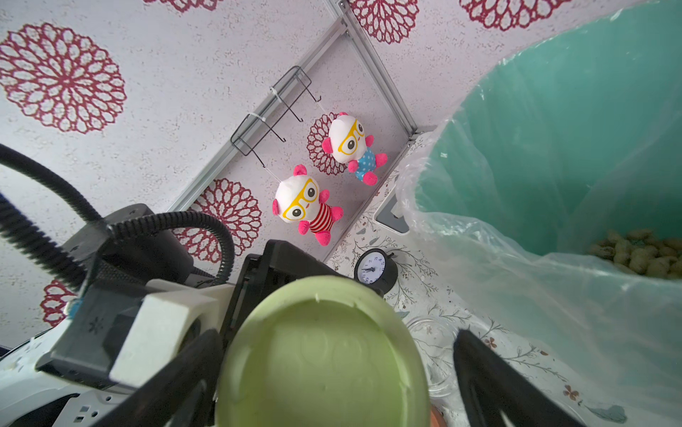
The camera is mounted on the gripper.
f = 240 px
**Question:** The gripper should point straight at the green lid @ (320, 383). How far must it move in each in-plane direction in centimeters?
**Answer:** left 0.7, down 0.3

**Question:** The gripper should point straight at the mint-green bin @ (552, 161). How far must it move in each in-plane direction in centimeters?
**Answer:** right 24.6, up 1.1

**Question:** How far left/right must the TCP travel to sit in line with the small black clock in centimeters?
**Answer:** right 7.5

**Question:** Moving forward 49 centimeters along where it's aimed, does the hand stay short of the small black clock? Write 1 for yes and 0 for no.
**Answer:** 0

